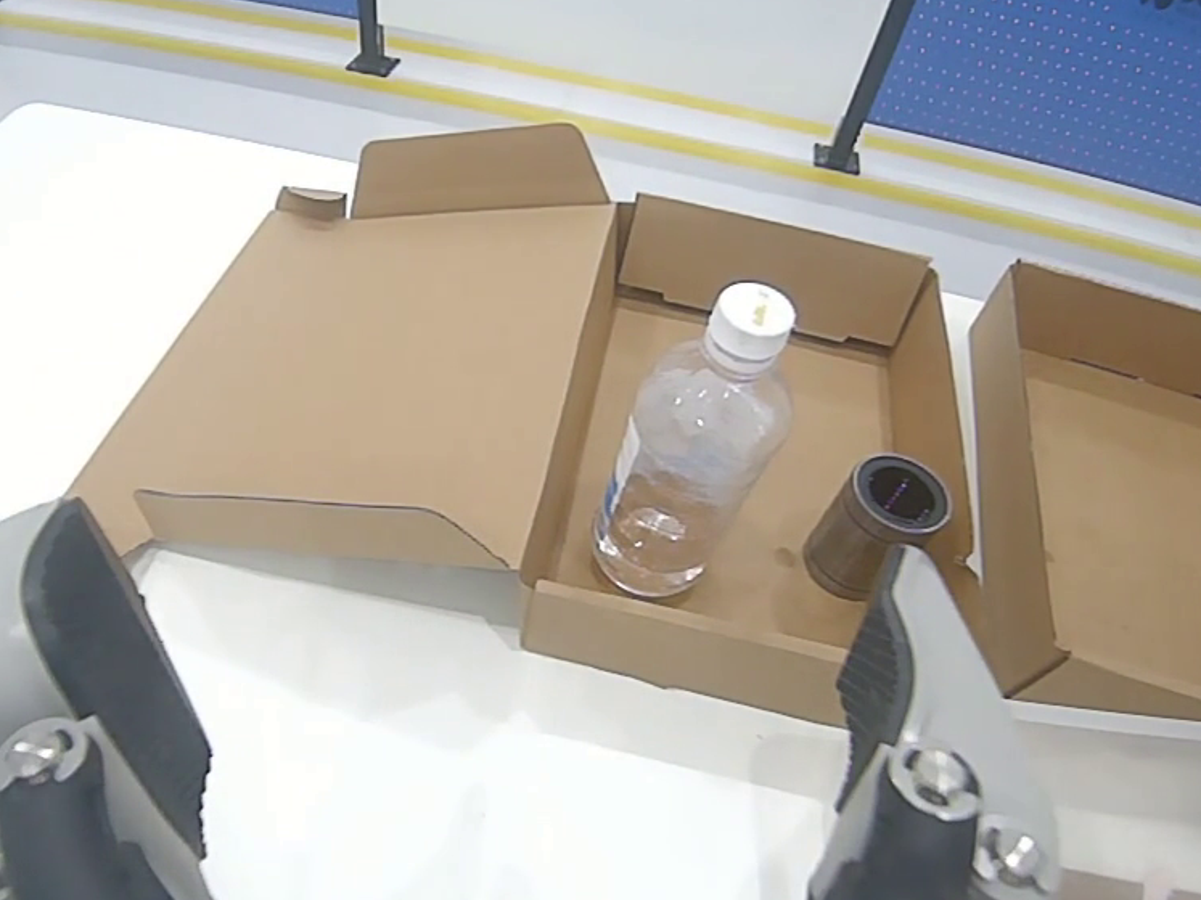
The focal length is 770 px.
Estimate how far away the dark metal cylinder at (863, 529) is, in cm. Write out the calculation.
Actual span ≈ 8.3 cm
Opposite edges: (811, 577), (929, 470)
Span in the image = √((929 − 811)² + (577 − 470)²) = 159 px
Depth = focal length × actual span ÷ span in the image = 770 × 8.3 ÷ 159 = 40.2 cm
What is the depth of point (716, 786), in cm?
36.8
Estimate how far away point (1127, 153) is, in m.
2.02
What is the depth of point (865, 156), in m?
2.21
